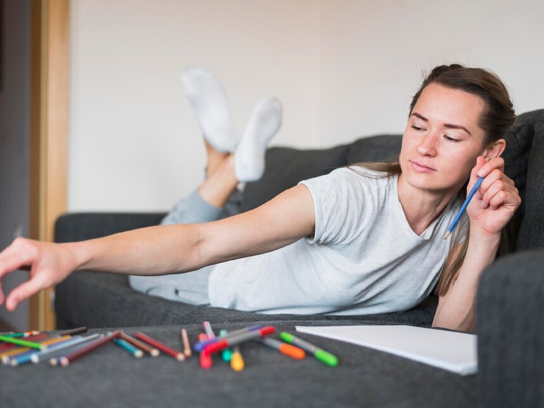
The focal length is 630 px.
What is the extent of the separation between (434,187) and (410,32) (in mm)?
1180

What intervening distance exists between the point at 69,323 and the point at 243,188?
2.60 ft

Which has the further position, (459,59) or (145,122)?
(145,122)

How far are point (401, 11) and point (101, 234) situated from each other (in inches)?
53.7

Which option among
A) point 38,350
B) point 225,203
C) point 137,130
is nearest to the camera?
point 38,350

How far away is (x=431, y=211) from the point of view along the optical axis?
1.39m

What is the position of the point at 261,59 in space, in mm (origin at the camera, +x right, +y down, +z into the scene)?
(-48, -665, 2908)

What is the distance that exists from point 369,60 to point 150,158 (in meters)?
0.99

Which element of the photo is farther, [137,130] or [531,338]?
[137,130]

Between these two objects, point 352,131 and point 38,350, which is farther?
point 352,131

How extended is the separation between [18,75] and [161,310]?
181 cm

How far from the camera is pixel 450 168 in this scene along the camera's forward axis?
4.24ft

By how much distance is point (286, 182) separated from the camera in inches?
84.7

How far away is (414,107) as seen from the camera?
1.34m

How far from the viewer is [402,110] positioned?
2.31 meters

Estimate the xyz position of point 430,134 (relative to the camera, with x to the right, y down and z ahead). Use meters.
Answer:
(0.32, -0.14, 1.27)

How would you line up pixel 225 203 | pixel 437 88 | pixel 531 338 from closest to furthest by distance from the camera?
1. pixel 531 338
2. pixel 437 88
3. pixel 225 203

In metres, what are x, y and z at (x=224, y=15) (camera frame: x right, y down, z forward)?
(-0.21, -0.84, 2.81)

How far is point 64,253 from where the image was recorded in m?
0.82

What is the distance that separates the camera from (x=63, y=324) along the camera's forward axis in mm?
2197

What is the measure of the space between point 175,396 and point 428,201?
2.77 ft

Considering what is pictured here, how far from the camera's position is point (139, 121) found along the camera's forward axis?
261 centimetres

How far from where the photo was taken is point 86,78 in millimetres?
2513
